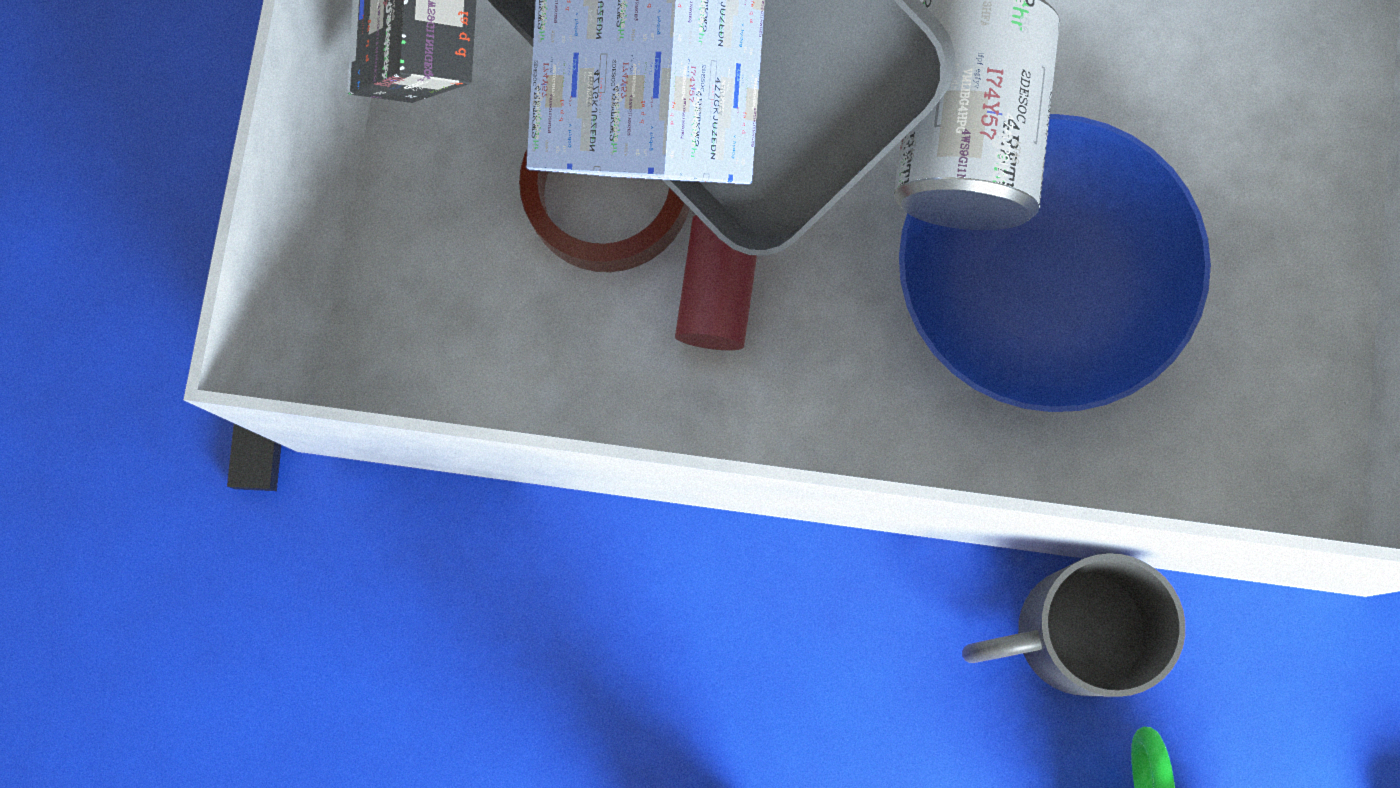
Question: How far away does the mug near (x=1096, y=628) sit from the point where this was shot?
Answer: 87.2 cm

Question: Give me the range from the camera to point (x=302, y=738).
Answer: 89.5 cm

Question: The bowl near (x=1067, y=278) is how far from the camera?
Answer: 90.4 cm

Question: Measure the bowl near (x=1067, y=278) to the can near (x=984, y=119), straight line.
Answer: 14.7 cm

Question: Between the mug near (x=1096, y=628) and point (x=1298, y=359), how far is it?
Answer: 18.9 cm

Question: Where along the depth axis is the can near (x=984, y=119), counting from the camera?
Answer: 79.4 cm

